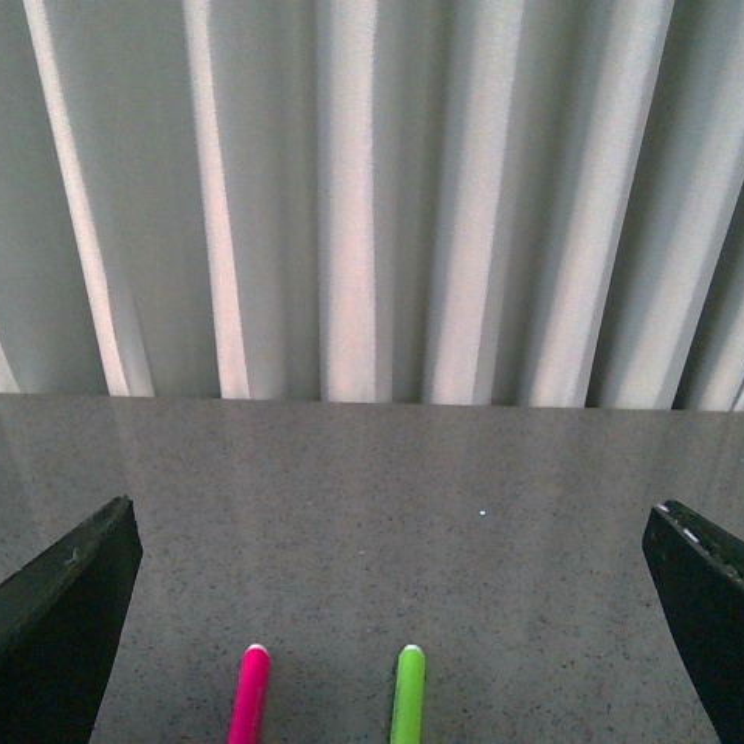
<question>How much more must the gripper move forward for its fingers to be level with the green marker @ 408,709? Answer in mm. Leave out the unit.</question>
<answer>131</answer>
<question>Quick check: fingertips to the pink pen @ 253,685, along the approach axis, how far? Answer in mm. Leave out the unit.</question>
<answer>145</answer>
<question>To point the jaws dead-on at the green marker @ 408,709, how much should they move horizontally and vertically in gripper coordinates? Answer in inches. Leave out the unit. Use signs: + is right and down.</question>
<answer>[1.4, 10.4]</answer>
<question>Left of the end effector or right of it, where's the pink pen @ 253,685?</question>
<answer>left</answer>
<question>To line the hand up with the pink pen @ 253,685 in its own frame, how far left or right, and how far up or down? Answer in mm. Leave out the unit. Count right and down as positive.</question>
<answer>[-54, 266]</answer>
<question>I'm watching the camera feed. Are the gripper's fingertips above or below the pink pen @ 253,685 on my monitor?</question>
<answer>above</answer>
